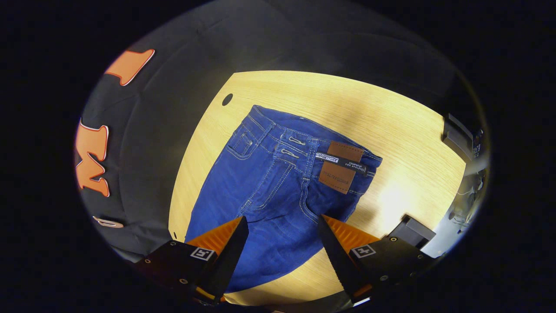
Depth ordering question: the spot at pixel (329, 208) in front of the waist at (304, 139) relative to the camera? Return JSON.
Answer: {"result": true}
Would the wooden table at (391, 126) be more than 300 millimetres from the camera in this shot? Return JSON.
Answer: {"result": false}
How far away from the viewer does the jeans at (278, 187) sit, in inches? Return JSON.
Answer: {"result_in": 8.4}
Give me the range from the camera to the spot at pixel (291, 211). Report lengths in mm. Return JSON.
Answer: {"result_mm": 189}
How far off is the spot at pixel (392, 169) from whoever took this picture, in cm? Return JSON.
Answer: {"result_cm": 13.9}
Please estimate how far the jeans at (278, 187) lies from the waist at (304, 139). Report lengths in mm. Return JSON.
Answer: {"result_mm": 91}
